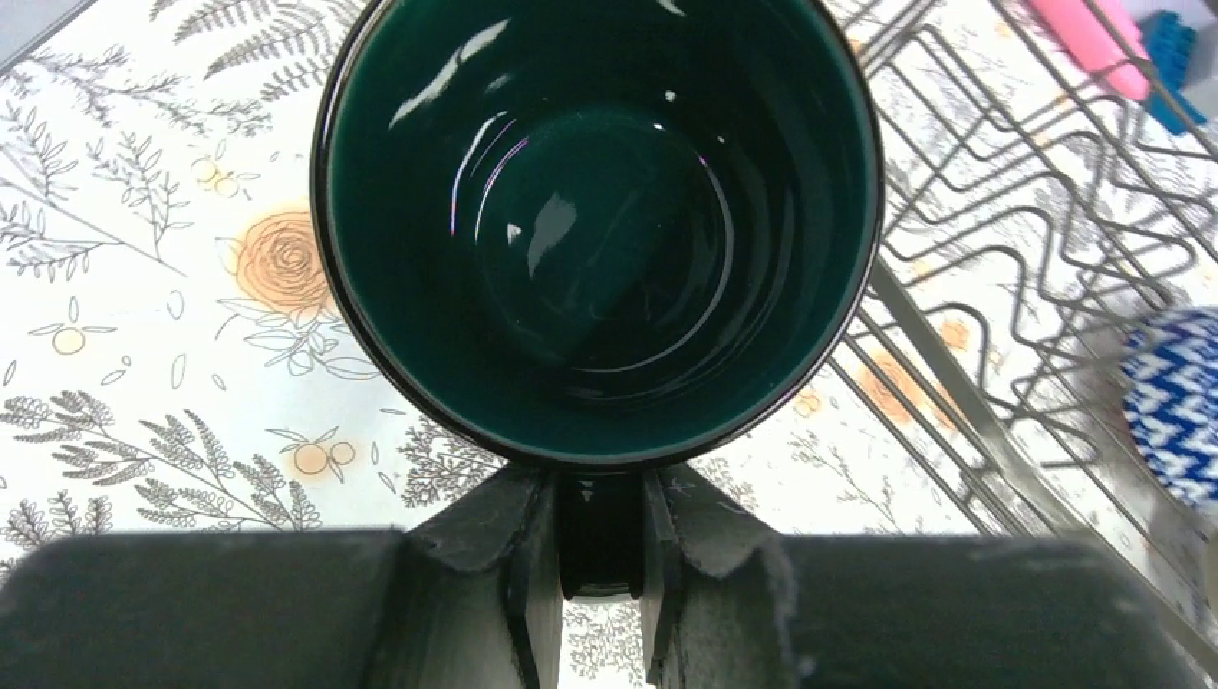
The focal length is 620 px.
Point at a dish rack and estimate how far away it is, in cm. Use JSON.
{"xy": [1054, 221], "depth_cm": 37.8}
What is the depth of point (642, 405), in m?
0.13
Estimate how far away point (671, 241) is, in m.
0.14
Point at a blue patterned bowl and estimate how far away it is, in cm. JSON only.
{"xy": [1169, 366], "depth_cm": 31.4}
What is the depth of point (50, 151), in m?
0.22
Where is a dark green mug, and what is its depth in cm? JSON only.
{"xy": [598, 175], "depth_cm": 14.1}
